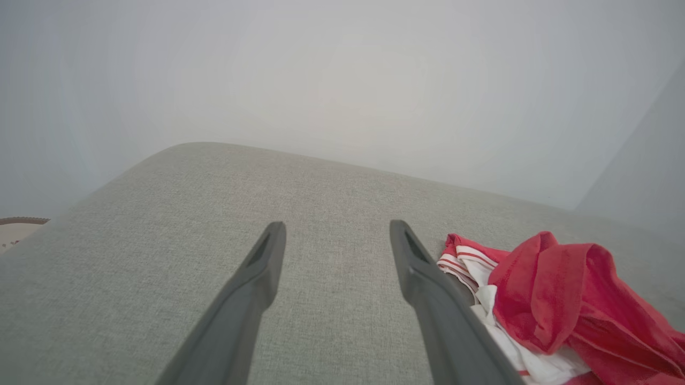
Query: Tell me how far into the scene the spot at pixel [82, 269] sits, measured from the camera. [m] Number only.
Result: 0.213
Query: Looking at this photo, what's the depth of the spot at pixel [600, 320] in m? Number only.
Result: 0.160
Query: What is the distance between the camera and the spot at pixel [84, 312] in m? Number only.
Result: 0.186
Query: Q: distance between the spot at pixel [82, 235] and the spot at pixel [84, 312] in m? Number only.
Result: 0.093
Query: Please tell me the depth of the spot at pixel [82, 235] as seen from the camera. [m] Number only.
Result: 0.242
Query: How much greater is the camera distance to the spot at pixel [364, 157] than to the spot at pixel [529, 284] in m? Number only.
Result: 0.460
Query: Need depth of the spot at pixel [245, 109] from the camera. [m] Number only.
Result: 0.605
